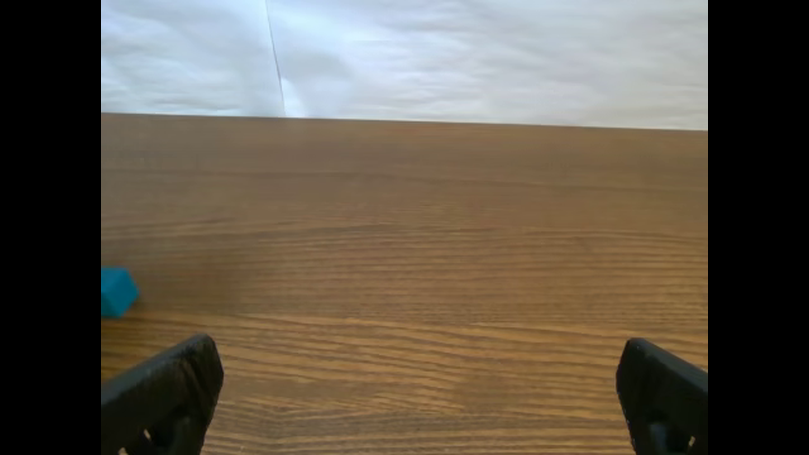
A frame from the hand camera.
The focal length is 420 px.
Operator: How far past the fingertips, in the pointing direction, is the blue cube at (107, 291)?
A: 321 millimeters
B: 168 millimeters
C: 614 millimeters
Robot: B
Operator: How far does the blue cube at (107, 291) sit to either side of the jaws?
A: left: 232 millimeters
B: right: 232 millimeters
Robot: A
